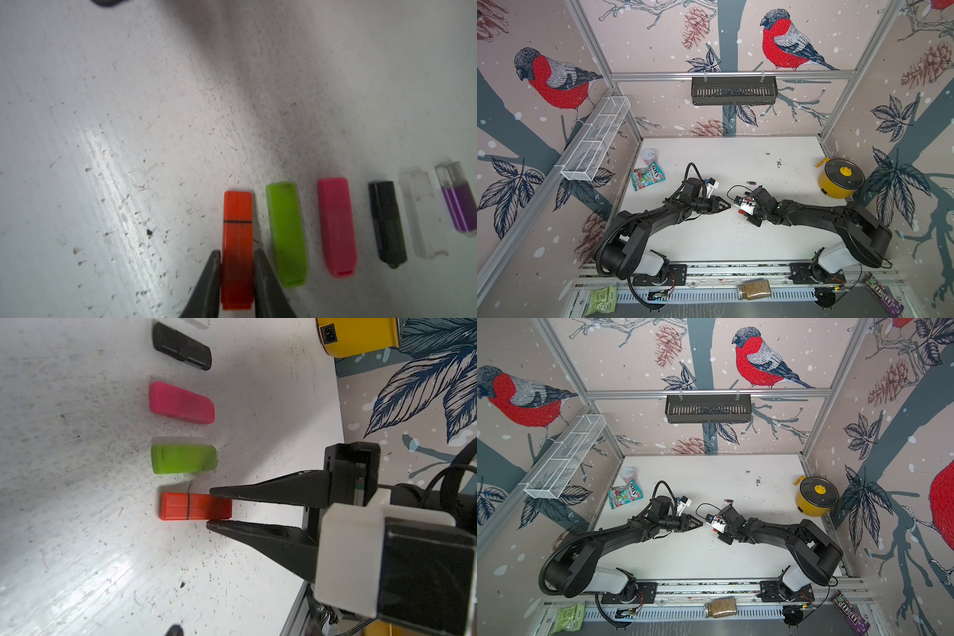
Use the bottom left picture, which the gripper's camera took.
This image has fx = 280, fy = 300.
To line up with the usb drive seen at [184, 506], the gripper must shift left.
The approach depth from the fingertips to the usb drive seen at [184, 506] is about 9.3 cm.
